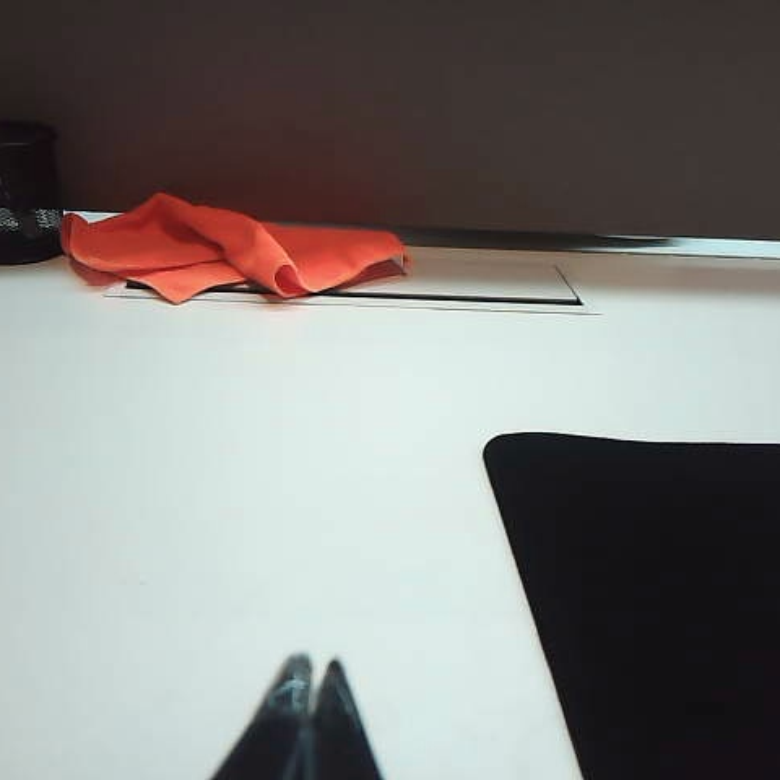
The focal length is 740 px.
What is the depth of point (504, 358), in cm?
52.1
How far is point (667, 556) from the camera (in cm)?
34.5
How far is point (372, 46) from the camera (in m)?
0.617
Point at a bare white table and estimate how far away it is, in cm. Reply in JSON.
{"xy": [179, 488], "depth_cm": 37.2}
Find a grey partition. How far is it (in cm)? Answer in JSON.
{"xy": [421, 114], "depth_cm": 64.9}
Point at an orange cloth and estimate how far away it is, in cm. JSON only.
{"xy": [228, 247], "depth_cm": 61.6}
